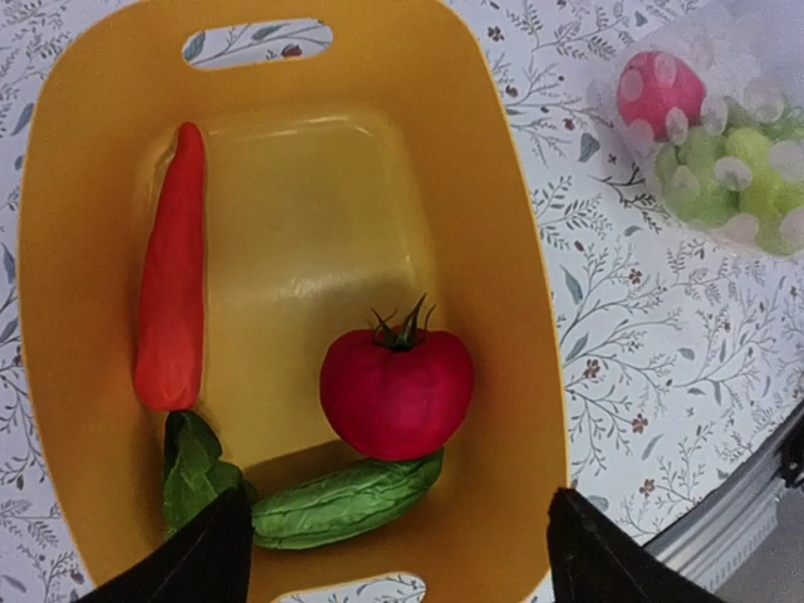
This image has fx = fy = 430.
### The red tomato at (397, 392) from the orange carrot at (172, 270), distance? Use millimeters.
137 millimeters

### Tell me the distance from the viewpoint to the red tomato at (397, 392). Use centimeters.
Its depth is about 19.2 centimeters.

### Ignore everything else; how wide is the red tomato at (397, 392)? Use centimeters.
I'd estimate 7.9 centimeters.

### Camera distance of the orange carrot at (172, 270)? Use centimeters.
Approximately 21.1 centimeters.

